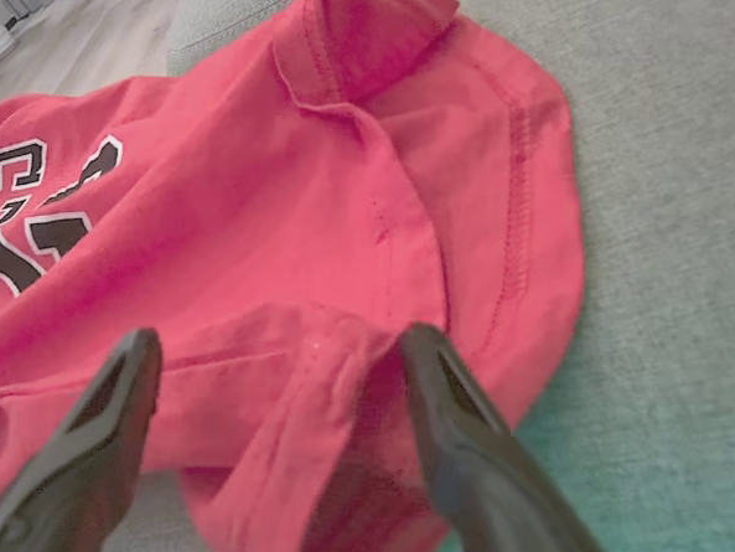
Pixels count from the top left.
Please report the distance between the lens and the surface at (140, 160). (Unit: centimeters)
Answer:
20.6 cm
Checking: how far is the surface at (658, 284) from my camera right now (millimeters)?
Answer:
134 mm
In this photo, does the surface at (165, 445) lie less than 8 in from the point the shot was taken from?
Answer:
Yes
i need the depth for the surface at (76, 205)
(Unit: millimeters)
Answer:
212 mm
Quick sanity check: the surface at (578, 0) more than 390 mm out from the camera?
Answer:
No
